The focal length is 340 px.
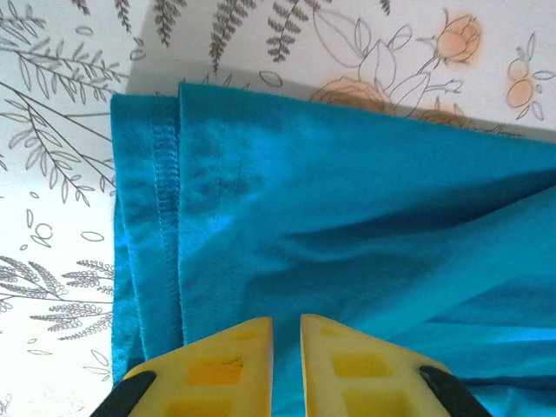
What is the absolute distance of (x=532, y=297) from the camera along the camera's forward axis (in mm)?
173

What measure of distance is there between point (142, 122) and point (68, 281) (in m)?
0.071

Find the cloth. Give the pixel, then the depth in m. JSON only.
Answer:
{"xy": [347, 200], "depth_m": 0.140}

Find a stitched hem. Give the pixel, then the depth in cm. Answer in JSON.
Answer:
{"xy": [166, 174], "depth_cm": 11.9}

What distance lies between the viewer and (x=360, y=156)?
0.132 meters

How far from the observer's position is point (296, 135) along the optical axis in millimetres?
122

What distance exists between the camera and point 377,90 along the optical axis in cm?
13.3

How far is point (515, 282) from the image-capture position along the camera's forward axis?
0.555 ft

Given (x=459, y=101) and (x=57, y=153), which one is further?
(x=459, y=101)

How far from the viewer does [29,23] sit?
0.346 feet

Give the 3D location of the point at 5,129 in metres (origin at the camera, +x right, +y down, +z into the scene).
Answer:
(-0.093, -0.027, 0.113)

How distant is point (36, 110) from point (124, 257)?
0.059 metres

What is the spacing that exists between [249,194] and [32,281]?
0.090 m

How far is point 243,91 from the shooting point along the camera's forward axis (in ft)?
0.382

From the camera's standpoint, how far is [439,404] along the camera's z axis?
53mm

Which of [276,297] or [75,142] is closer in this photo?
[75,142]

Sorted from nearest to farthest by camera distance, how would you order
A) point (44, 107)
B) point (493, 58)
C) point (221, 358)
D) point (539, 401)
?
point (221, 358) → point (44, 107) → point (493, 58) → point (539, 401)

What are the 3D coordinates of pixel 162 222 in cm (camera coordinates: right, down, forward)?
(-4.4, 0.5, 12.6)
